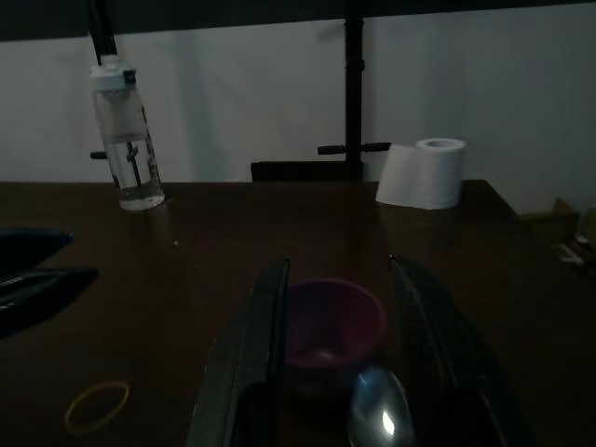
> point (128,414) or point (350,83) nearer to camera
point (128,414)
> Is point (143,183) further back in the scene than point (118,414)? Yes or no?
yes
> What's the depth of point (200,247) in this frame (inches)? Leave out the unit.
19.3
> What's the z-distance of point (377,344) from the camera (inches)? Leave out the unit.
9.5
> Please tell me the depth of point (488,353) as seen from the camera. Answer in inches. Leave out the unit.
2.8
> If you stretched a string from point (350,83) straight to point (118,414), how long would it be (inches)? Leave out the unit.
46.8
